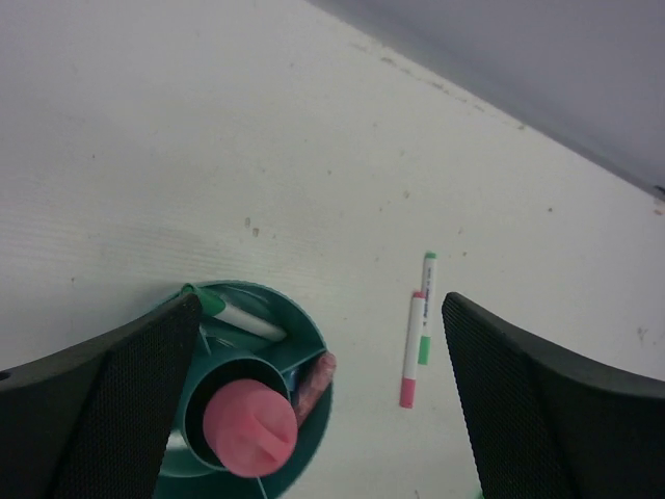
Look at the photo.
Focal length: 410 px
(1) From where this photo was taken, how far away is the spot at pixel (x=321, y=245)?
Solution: About 0.394 m from the camera.
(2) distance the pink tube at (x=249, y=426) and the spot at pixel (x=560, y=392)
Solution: Approximately 0.154 m.
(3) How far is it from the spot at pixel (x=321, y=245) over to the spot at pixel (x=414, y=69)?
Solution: Around 0.246 m.
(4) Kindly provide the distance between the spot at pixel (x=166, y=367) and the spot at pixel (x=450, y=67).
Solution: It's about 0.505 m.
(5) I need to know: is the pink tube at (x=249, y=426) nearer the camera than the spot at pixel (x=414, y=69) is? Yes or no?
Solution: yes
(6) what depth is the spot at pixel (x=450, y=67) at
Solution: I'd estimate 0.505 m.
